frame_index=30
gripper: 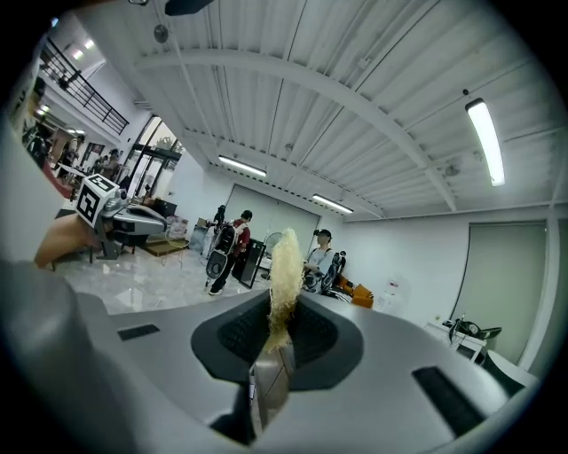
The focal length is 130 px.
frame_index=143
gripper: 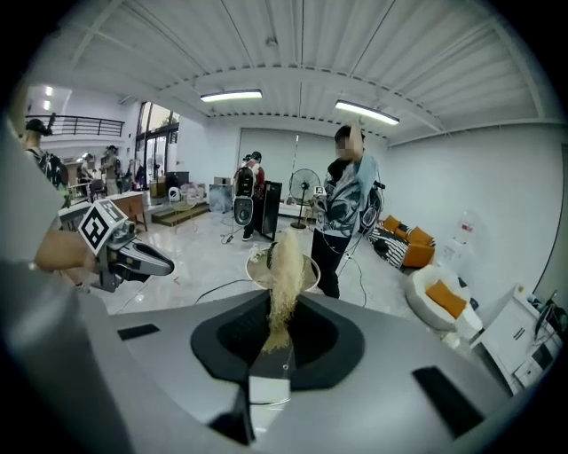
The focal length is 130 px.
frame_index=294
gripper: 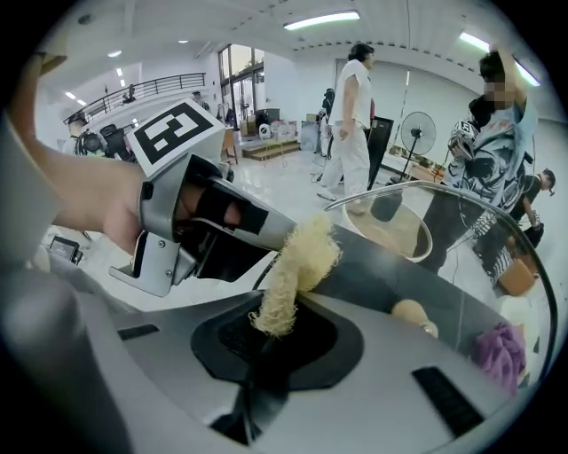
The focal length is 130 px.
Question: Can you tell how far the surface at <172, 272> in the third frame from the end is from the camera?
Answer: roughly 2.04 m

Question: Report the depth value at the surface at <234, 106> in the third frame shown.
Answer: roughly 4.59 m

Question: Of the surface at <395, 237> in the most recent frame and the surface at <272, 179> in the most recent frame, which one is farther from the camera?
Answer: the surface at <272, 179> in the most recent frame

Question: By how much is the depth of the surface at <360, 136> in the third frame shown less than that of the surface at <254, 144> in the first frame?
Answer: 1.59 m

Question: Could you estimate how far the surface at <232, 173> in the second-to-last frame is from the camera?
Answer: roughly 3.91 m

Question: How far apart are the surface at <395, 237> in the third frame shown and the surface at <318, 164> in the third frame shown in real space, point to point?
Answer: roughly 2.26 m

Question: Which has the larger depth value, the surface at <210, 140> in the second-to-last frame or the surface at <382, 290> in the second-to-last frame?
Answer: the surface at <210, 140> in the second-to-last frame

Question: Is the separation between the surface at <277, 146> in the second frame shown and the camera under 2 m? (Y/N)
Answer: N

